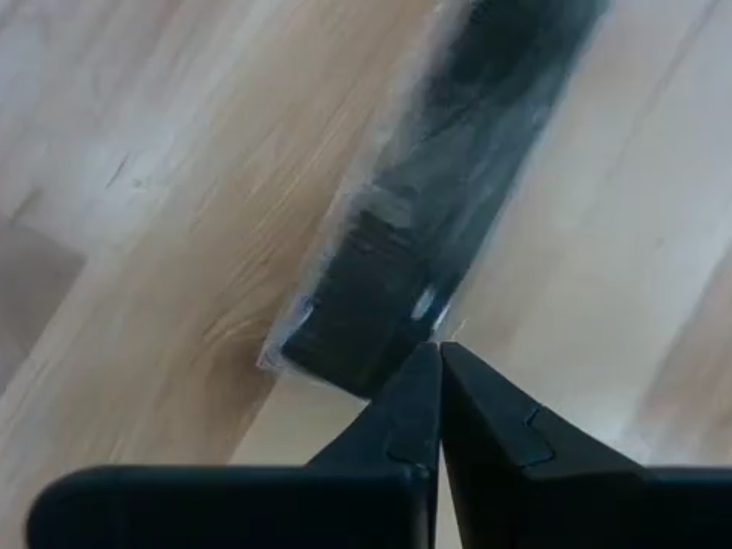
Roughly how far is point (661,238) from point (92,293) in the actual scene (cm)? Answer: ~13.2 centimeters
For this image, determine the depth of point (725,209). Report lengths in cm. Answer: ~12.6 centimeters
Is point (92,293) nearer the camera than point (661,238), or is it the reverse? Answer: point (92,293)
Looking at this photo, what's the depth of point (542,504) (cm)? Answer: ~5.0 centimeters
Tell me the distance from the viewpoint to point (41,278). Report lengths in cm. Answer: ~9.6 centimeters
